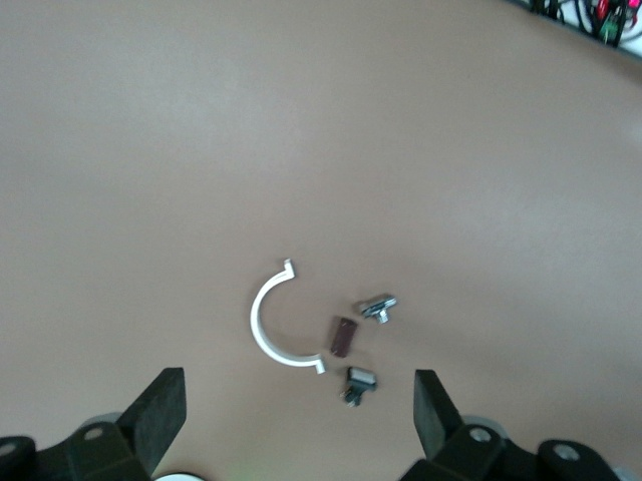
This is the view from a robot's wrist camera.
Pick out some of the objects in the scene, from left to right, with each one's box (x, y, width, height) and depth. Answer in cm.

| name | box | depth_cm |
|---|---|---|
| white curved plastic part | [250, 259, 76, 115] | 65.2 |
| dark brown block | [330, 318, 28, 40] | 63.9 |
| silver metal fitting | [358, 294, 39, 30] | 63.7 |

